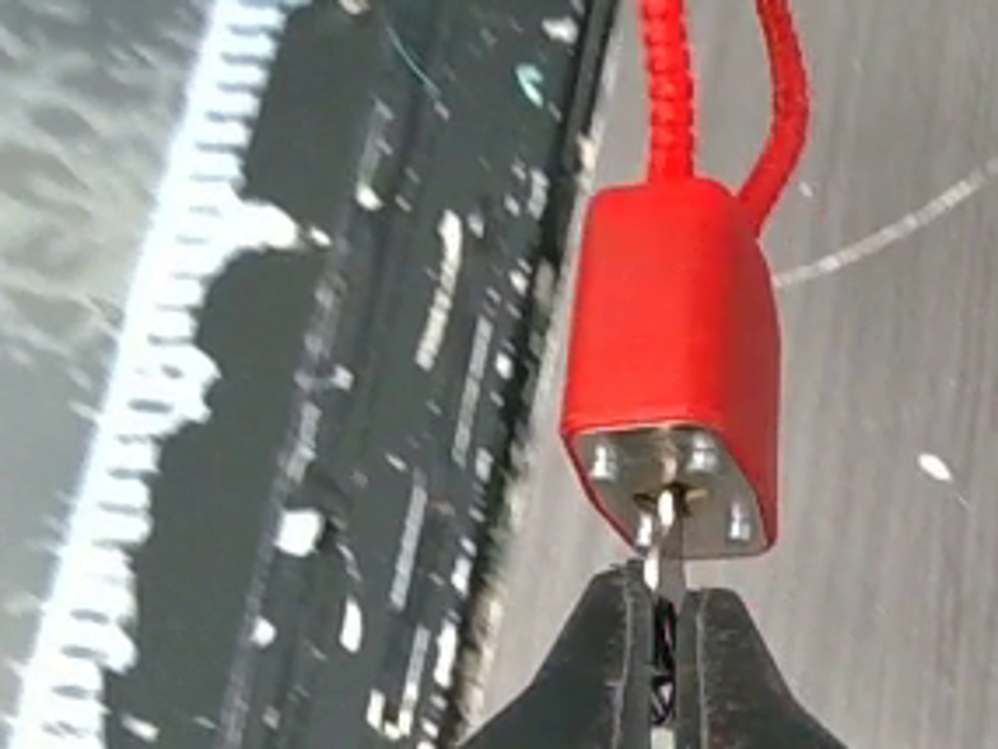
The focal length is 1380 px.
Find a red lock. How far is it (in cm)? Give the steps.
Position in the image: (674, 348)
Edges: (668, 487), (677, 179)
Size in pixels = √((677 - 668)² + (487 - 179)²) = 308 px
True size ≈ 3.3 cm
Distance from the camera = focal length · true size / size in pixels = 1380 · 3.3 / 308 = 14.8 cm
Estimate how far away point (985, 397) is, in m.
0.382
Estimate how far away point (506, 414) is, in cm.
40.4
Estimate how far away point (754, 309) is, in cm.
14.7
